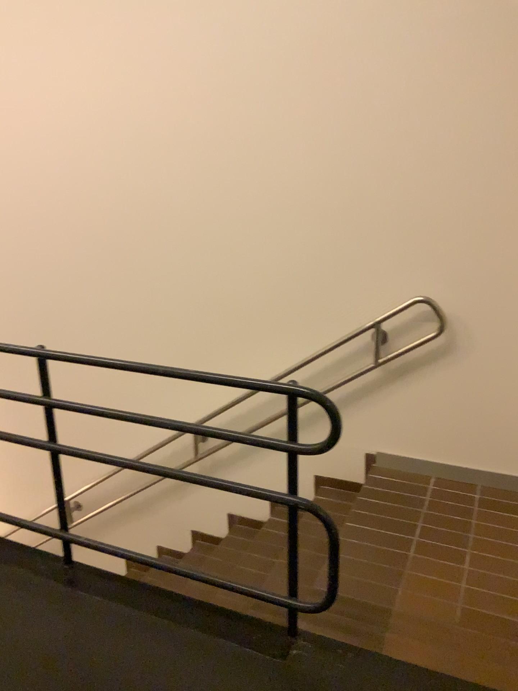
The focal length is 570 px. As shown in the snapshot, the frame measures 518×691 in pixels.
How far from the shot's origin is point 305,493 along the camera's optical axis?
306 centimetres

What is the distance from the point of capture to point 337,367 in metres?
2.87

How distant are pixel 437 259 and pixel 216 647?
1.76 meters

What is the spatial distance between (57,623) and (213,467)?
1398 millimetres

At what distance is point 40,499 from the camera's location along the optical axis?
406 centimetres

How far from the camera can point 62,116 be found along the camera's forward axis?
3127mm

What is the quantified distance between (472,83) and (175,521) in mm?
2923

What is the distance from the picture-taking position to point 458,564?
218 centimetres

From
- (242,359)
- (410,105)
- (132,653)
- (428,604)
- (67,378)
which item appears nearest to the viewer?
(132,653)

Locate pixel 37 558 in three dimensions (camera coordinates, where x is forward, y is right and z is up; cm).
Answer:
(230, -88, -88)

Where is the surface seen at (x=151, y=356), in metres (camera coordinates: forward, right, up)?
(3.35, -0.62, -0.11)

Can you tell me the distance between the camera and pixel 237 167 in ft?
9.14

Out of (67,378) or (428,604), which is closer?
(428,604)

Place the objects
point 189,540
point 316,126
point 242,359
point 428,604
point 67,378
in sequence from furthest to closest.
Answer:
point 189,540 → point 67,378 → point 242,359 → point 316,126 → point 428,604

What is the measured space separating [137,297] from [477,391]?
73.6 inches

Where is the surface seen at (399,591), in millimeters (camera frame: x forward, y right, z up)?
(2068, 509, -911)

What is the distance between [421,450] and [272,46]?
2.00m

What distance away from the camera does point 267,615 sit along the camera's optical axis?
6.91ft

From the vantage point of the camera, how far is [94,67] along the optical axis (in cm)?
295

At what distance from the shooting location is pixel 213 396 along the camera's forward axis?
332 cm

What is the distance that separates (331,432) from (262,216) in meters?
1.21

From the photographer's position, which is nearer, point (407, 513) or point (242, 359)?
point (407, 513)

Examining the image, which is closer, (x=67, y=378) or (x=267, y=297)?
(x=267, y=297)
